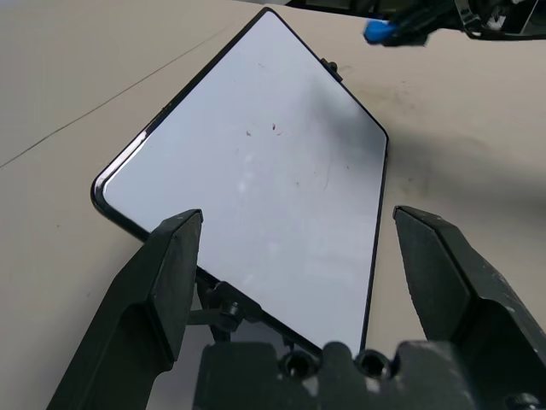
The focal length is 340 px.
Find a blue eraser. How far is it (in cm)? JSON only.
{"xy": [378, 30], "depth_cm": 32.4}
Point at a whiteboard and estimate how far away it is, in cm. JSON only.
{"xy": [268, 147], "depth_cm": 25.3}
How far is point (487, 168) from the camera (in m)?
0.36
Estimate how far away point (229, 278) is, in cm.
18.7
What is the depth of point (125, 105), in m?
0.44
